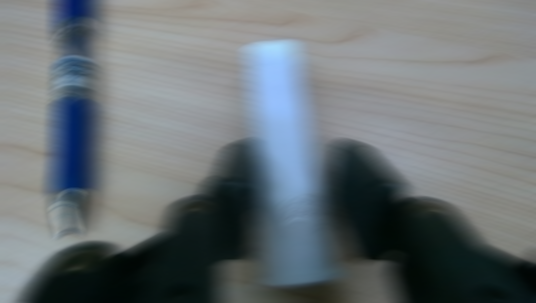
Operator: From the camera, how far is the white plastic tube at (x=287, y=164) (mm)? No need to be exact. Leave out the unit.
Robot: 92
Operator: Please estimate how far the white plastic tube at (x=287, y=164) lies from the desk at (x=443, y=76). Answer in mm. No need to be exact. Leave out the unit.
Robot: 93
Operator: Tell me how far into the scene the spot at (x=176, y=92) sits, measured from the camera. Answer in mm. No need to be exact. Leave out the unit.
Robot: 125
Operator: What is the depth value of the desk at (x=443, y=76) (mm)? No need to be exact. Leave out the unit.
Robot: 128
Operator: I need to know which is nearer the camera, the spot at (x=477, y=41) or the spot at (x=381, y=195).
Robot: spot at (x=381, y=195)
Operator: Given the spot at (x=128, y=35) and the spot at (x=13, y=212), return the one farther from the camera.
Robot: spot at (x=128, y=35)
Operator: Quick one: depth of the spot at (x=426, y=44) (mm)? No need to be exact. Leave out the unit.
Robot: 134
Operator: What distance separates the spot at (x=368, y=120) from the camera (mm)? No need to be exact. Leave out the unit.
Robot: 121
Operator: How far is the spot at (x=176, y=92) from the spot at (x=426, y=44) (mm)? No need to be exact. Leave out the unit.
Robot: 123
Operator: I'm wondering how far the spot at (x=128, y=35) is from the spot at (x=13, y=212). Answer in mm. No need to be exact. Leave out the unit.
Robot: 92
